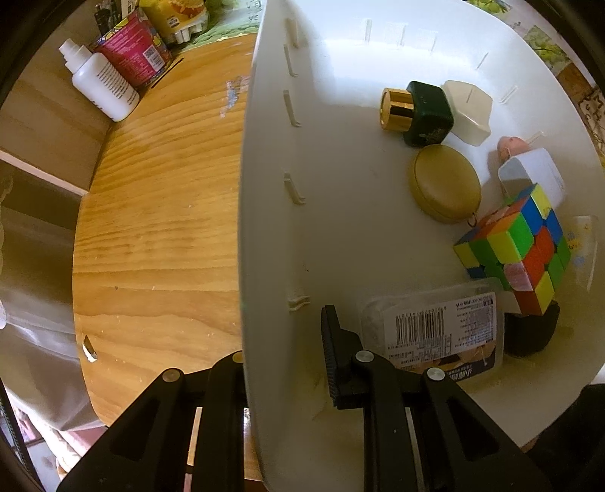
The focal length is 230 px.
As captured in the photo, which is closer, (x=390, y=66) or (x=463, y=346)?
(x=463, y=346)

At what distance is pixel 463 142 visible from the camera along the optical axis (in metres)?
0.146

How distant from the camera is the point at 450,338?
11.6cm

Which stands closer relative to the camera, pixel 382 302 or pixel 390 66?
pixel 382 302

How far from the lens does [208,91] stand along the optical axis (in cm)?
18.2

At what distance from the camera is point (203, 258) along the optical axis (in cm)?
17.0

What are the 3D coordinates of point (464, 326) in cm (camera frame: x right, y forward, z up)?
(10.3, 11.5, -4.6)

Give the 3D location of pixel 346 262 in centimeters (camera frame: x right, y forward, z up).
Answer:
(2.8, 14.6, -0.6)

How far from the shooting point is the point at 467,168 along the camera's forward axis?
0.423 ft

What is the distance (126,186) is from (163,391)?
0.716ft

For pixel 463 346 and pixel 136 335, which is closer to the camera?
pixel 463 346

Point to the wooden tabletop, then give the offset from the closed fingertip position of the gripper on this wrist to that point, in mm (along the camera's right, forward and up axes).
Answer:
(159, 227), offset (-128, 48, 58)

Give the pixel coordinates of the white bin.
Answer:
(264, 227)

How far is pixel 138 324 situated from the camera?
0.168 metres

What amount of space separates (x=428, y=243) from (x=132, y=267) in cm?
25.1

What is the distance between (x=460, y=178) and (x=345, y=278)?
0.109 metres

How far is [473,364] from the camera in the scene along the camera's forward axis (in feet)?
0.360

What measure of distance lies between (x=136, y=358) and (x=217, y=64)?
32.1 centimetres

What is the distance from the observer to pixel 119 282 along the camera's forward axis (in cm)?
17.7
